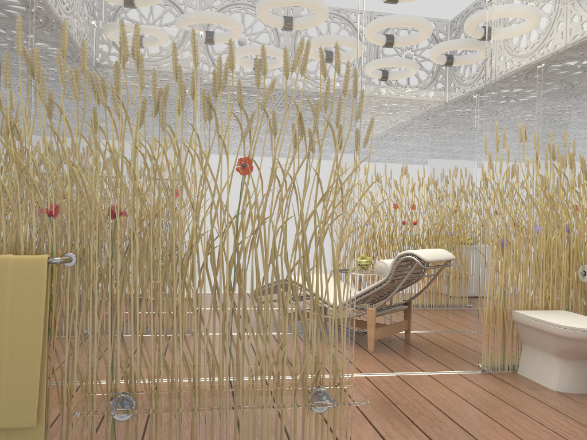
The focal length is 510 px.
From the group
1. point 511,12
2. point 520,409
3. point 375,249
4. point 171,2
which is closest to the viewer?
point 171,2

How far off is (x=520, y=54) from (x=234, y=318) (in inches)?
111

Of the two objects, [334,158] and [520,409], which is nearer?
[334,158]

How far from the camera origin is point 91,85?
1822 mm

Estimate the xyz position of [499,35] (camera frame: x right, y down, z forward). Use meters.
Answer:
(1.40, -1.26, 3.47)

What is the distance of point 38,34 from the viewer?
1790mm

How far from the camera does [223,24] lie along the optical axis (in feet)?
6.25

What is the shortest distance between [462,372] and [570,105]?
2.01m

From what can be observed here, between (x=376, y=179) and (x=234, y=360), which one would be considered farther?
(x=376, y=179)

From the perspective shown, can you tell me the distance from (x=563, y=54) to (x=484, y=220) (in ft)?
4.24

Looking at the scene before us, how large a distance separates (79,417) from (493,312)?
8.87 ft

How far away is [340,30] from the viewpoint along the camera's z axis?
6.51ft

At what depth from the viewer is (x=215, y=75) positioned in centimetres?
190

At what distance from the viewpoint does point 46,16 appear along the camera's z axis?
1793 mm

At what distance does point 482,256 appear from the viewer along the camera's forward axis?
354cm

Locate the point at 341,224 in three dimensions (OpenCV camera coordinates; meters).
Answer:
(0.19, 0.02, 1.99)

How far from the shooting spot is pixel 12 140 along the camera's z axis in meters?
1.78

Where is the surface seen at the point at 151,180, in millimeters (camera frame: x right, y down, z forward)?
(-521, -144, 1860)

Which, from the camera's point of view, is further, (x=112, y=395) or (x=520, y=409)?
(x=520, y=409)

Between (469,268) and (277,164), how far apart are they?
481 cm

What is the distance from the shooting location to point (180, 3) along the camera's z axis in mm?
1877

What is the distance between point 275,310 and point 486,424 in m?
1.41

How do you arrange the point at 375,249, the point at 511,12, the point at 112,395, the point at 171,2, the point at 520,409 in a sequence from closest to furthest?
the point at 112,395 → the point at 171,2 → the point at 520,409 → the point at 511,12 → the point at 375,249
